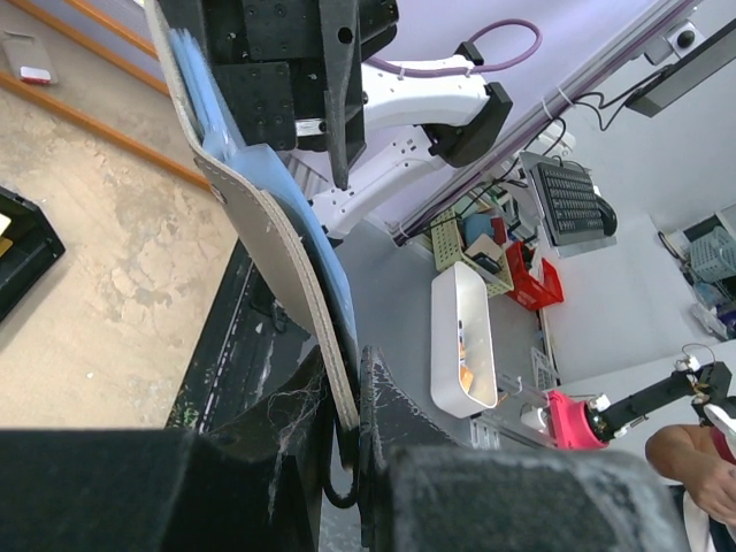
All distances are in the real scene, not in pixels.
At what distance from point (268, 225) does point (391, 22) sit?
28.4 cm

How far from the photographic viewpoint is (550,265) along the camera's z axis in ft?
11.265

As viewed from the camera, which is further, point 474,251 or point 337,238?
point 474,251

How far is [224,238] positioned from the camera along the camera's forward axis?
2.374 feet

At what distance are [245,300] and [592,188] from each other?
784mm

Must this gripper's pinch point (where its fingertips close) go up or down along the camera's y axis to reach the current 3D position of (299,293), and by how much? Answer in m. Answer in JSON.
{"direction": "up", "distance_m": 0.021}

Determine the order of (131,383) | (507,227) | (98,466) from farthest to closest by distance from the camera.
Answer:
(507,227) → (131,383) → (98,466)

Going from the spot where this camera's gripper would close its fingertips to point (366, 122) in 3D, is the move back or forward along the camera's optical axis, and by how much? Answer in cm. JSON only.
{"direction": "forward", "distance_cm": 28.0}

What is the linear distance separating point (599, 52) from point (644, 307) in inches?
96.06

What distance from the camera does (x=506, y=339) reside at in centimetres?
286.7

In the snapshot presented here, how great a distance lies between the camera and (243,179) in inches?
4.20

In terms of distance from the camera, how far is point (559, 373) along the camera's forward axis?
3.044 meters

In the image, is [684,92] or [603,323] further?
[603,323]

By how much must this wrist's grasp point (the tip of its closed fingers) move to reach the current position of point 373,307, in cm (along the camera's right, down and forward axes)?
(0.7, 2.9, 72.0)

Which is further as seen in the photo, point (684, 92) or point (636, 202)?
point (636, 202)

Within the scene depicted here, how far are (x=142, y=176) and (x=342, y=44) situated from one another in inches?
22.25

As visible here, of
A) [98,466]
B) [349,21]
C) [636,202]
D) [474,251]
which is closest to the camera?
[98,466]

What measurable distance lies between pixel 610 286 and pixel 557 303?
414 mm

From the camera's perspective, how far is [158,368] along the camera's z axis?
0.551m

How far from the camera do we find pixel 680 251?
9.305ft

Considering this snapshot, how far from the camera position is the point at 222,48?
0.242 m

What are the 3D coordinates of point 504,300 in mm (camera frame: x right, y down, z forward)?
(915, 145, 3136)

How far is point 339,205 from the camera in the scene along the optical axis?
0.627m

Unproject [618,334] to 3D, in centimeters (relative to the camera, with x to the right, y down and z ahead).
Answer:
(154.2, 34.1, 280.2)

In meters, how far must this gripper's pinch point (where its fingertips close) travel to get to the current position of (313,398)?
0.050

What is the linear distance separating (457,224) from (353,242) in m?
0.295

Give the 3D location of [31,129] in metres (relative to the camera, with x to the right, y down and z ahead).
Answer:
(-0.462, -0.203, 0.597)
